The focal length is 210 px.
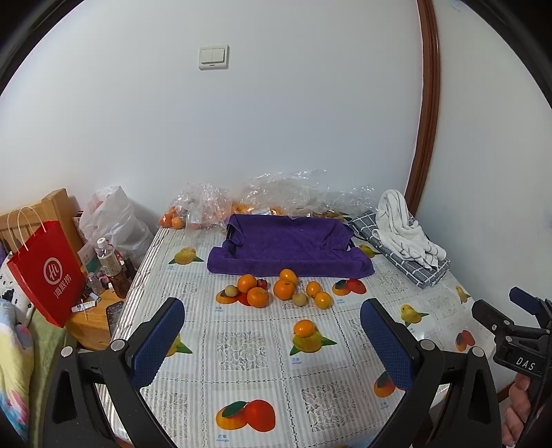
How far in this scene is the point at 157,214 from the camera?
690 mm

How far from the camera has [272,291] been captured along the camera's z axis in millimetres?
429

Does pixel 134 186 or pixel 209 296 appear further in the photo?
pixel 134 186

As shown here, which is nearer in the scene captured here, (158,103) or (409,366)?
(409,366)

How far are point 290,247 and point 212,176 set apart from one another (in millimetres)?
349

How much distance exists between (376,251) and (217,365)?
51.4cm

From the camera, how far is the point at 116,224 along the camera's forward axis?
51.5cm

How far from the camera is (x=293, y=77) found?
0.507 meters

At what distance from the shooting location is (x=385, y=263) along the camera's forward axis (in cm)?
52.8

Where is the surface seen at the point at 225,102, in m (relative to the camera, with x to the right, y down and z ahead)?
(-0.142, -0.410, 0.528)

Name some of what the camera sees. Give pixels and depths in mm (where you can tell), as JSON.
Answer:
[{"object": "purple towel", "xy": [290, 245], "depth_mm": 560}, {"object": "red paper bag", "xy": [48, 272]}, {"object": "folded grey checked cloth", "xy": [421, 276], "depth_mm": 443}]

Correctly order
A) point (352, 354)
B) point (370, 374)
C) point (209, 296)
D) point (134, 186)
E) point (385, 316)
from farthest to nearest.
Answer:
1. point (134, 186)
2. point (209, 296)
3. point (352, 354)
4. point (370, 374)
5. point (385, 316)

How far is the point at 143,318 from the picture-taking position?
32.8 centimetres

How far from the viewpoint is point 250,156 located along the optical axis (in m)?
0.636

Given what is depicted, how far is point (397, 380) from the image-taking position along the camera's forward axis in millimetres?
62

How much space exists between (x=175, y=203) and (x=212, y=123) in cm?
26.7

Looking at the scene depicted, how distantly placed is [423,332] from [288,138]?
64.8 cm

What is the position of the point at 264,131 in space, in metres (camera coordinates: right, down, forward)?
(-0.027, -0.334, 0.596)
